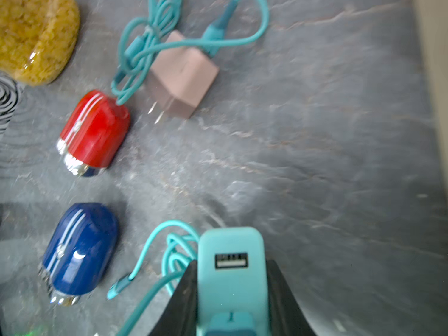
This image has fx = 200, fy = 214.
1. With x increasing to the right across the image, is the x-coordinate of the teal charger block at <231, 262> less than that of the blue shaver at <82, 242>?
[A] yes
[B] no
[B]
2. If the photo is flipped horizontally, on which side of the teal charger block at <231, 262> would the blue shaver appear: right or left?
[A] left
[B] right
[B]
3. In a depth map from this camera where larger values mean farther, would the blue shaver have a smaller value than the teal charger block at <231, 262>?
[A] yes
[B] no
[B]
4. A laser rangefinder at the camera fires one pulse that strikes both the teal charger block at <231, 262> and the blue shaver. Does the reflection off the teal charger block at <231, 262> come back earlier?
[A] no
[B] yes
[B]
